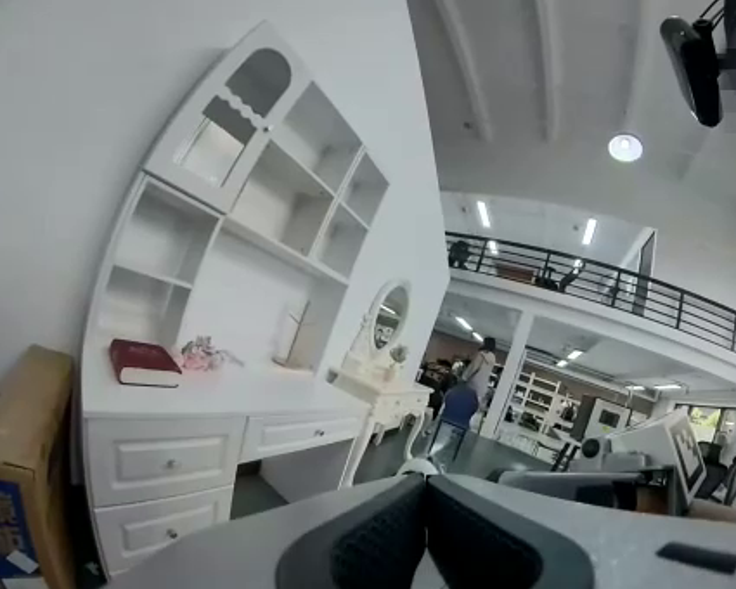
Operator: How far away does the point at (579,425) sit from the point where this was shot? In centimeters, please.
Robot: around 175.3 centimeters
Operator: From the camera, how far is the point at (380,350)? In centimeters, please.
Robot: around 198.5 centimeters
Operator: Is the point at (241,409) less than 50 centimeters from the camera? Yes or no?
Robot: no
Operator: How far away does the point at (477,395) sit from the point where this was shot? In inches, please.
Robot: around 109.8 inches
